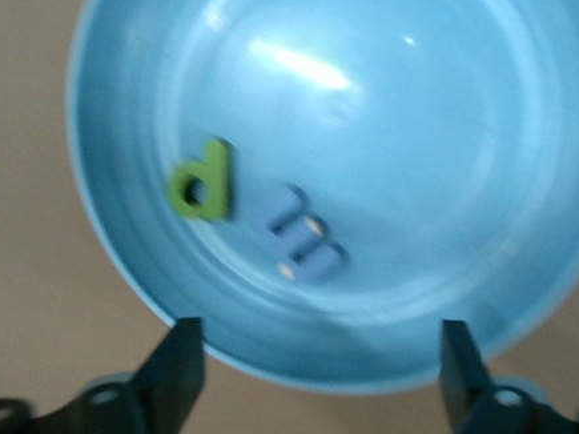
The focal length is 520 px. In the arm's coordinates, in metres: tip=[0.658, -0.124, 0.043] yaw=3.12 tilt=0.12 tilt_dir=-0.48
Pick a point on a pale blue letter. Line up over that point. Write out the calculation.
Pale blue letter: pixel (306, 234)
Spot straight below the gripper: (337, 316)
Gap right in the picture ≈ -0.011 m
Gap up in the picture ≈ 0.033 m
Picture right, in the arm's axes = (cos(yaw), sin(yaw)) = (cos(3.12), sin(3.12)) = (-1.000, 0.022)
Picture up, in the arm's axes = (-sin(yaw), cos(yaw)) = (-0.022, -1.000)
Move = gap right · picture right + gap up · picture up = -0.011 · (-1.000, 0.022) + 0.033 · (-0.022, -1.000) = (0.010, -0.033) m
Goal = tip + move = (0.658, -0.124) + (0.010, -0.033) = (0.668, -0.157) m
Distance to move = √(0.010² + (-0.033)²) = 0.034 m
Already lined up (within 0.02 m)? 0.034 ≥ 0.02, so no
